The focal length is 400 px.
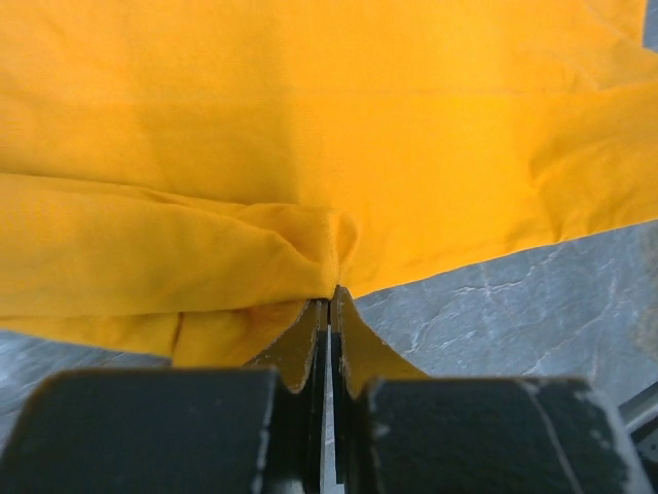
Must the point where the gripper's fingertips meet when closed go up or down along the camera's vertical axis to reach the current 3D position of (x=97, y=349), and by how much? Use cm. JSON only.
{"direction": "down", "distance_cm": 2.0}

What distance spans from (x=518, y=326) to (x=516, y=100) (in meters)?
0.154

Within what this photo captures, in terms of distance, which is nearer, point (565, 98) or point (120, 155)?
point (120, 155)

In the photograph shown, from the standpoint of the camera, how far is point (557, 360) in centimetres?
30.7

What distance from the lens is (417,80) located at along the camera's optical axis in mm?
228

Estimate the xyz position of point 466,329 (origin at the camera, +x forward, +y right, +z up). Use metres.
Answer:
(0.254, 0.083, -0.051)

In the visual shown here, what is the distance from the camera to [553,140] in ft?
0.891

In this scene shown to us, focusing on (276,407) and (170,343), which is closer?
(276,407)

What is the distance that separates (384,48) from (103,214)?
0.532ft

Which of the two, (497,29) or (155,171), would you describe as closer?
(155,171)

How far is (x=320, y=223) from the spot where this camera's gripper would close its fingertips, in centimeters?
3.5

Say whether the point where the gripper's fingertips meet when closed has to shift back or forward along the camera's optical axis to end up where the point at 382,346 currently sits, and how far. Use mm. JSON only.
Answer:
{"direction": "back", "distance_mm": 56}

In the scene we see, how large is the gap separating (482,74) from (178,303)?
22.4cm

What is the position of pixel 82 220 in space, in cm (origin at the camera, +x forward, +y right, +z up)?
(13.9, -8.8, 1.0)

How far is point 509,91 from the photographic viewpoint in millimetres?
263

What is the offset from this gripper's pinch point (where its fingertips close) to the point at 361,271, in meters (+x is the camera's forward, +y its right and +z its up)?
(0.060, 0.015, 0.007)

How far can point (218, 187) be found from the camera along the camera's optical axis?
0.173m

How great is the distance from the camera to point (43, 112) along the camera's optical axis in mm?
141

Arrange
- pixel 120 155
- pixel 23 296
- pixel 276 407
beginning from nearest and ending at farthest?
1. pixel 276 407
2. pixel 23 296
3. pixel 120 155

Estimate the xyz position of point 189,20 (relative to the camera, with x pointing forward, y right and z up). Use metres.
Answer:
(0.166, -0.060, 0.095)

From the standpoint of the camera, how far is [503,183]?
26.4 centimetres

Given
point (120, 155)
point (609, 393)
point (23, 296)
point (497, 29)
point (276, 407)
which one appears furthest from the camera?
point (609, 393)

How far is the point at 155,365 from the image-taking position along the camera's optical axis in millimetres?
163

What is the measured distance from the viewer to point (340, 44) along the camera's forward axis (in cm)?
20.3

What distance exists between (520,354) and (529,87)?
0.183m

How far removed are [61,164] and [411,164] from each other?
0.166 m

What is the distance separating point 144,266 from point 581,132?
10.88 inches
